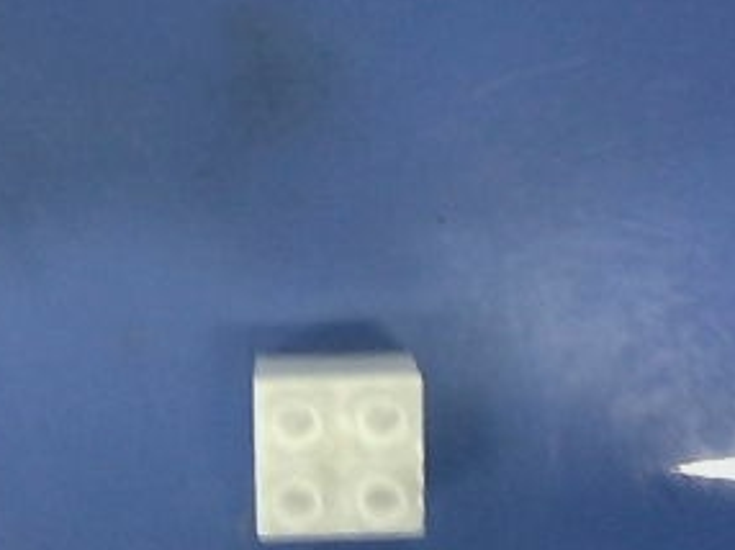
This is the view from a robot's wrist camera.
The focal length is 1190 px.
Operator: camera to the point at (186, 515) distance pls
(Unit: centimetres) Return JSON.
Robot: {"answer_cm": 29.8}
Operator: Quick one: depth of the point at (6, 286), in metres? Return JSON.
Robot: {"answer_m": 0.283}
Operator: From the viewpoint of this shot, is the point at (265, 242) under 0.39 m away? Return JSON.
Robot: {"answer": true}
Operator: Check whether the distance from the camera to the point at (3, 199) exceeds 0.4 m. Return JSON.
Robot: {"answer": false}
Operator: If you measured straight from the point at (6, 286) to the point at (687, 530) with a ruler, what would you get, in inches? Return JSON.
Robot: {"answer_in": 7.0}
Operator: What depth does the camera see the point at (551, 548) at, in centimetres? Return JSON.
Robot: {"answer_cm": 30.3}
